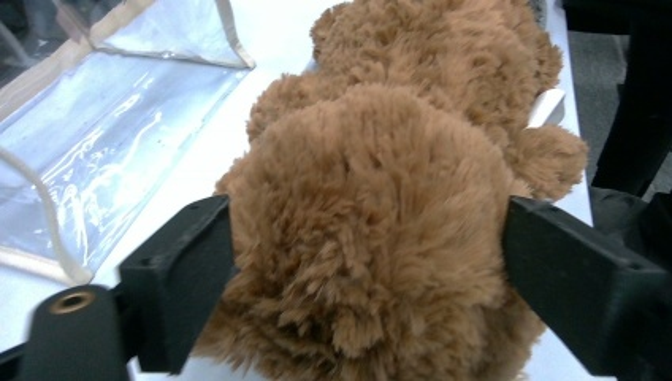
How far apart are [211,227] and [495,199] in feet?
0.229

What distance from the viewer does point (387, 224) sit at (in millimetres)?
86

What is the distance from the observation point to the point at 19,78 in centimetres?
34.0

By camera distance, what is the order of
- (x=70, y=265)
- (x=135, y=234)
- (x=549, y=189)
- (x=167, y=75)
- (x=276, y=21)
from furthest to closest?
(x=276, y=21) > (x=167, y=75) > (x=135, y=234) > (x=70, y=265) > (x=549, y=189)

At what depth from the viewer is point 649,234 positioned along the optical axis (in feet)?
0.983

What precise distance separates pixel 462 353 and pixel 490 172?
0.046 metres

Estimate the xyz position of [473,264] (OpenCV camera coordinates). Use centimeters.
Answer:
(3.4, 1.8, 8.5)

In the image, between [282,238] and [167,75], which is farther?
[167,75]

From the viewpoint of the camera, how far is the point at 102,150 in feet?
0.969

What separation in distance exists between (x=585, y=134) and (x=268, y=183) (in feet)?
4.296

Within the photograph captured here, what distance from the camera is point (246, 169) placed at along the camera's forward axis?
0.104 metres

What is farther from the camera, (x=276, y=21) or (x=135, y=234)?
(x=276, y=21)

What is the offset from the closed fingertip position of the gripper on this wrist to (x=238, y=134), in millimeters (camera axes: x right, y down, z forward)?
(-93, -56, 181)

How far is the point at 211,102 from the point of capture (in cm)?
32.2

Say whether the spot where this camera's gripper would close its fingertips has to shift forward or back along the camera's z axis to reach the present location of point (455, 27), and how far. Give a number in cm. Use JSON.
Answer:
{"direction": "forward", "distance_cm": 3.6}

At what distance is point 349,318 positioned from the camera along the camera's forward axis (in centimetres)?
8.5

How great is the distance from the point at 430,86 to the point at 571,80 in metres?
0.257

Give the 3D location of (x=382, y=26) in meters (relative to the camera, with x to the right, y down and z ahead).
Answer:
(0.021, -0.075, 0.156)

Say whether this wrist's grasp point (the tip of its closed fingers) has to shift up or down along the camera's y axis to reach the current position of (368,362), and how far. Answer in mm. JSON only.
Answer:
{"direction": "down", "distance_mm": 35}

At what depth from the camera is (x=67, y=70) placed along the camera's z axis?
36.8 centimetres

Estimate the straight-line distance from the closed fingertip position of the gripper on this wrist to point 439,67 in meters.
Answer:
0.071

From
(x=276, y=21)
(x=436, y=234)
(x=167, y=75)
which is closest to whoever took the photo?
(x=436, y=234)

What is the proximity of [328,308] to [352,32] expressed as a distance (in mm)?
132

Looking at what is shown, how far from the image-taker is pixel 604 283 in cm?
6.2

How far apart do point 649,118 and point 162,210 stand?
0.524 meters

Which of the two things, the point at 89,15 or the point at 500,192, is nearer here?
the point at 500,192

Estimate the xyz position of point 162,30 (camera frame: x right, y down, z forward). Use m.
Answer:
(-0.176, -0.162, 0.346)
